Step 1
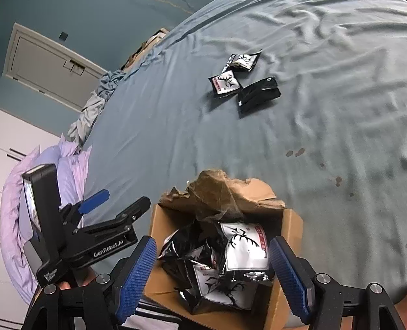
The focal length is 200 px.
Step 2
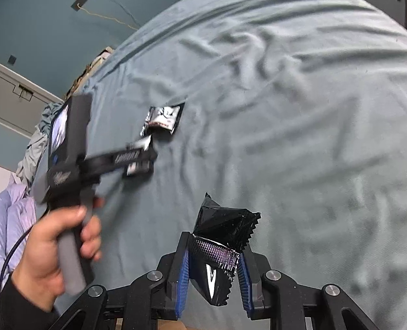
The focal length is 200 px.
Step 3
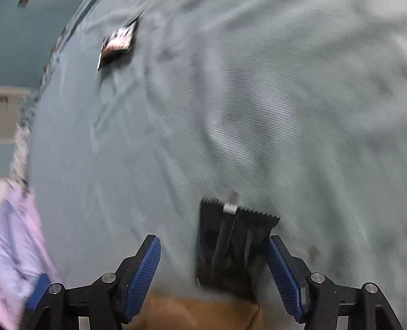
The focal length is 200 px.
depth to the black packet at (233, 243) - 121 mm
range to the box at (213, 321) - 103 mm
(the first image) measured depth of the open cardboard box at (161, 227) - 259 mm
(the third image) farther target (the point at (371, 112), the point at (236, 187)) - the point at (236, 187)
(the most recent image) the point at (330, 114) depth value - 93 mm
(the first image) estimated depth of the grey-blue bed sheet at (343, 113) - 209 mm
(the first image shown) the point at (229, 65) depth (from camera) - 368 mm
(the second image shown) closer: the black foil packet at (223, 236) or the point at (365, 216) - the black foil packet at (223, 236)
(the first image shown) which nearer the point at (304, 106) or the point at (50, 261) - the point at (50, 261)
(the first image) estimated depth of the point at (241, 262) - 160 mm
